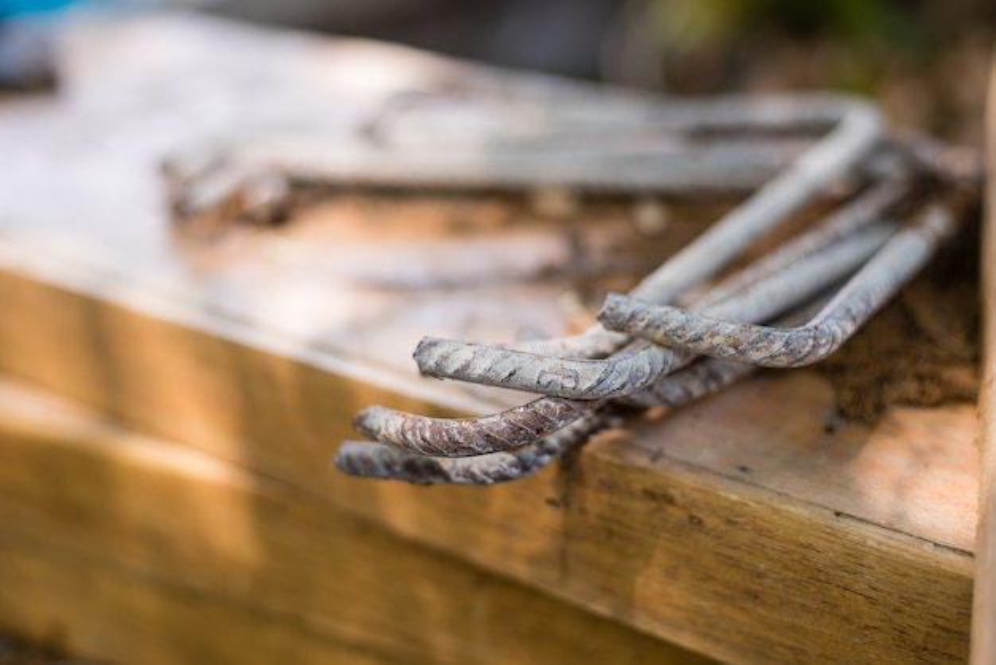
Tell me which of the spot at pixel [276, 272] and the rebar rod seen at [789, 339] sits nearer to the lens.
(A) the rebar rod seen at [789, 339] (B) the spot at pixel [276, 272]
A

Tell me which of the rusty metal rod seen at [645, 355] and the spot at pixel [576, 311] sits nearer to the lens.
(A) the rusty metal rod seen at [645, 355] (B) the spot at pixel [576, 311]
A

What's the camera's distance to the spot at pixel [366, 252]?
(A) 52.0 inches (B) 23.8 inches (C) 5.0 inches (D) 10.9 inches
B

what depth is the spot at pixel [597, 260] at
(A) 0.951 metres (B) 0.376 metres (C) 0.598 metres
C

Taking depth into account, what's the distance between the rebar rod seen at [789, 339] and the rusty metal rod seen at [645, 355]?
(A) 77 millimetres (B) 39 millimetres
B

